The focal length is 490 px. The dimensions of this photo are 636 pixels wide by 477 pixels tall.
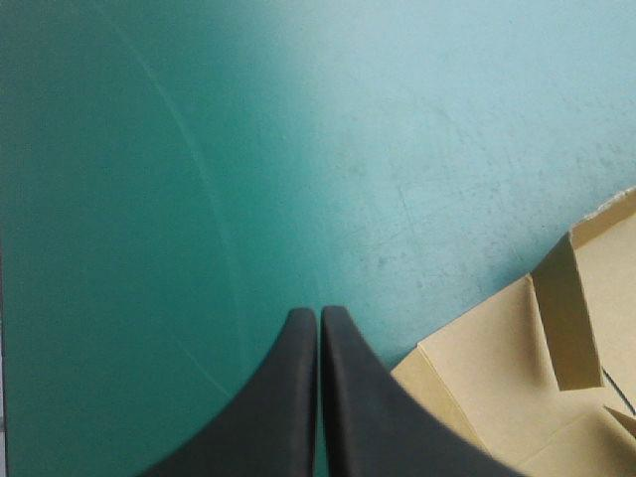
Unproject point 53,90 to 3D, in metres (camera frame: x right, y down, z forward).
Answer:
(-0.235, -0.110, 0.445)

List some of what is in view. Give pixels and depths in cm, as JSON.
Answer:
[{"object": "brown board", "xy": [496, 388], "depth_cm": 35.9}]

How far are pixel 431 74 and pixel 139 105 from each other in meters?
0.254

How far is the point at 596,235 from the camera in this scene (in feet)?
1.230

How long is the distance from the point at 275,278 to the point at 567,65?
0.297 metres

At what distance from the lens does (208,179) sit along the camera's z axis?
1.354 ft

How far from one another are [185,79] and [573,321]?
355mm

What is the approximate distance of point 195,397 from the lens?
1.226 ft

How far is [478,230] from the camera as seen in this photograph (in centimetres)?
38.5

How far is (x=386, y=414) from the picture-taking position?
0.073 meters

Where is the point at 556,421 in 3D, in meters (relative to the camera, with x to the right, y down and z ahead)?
(0.171, 0.147, 0.351)

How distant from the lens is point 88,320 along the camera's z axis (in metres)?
0.394

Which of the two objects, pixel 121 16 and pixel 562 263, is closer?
pixel 562 263

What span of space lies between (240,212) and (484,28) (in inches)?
10.21

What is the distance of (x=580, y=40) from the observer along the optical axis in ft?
1.356

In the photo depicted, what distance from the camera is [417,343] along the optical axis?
369 mm

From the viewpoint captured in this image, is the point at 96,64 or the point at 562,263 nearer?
the point at 562,263
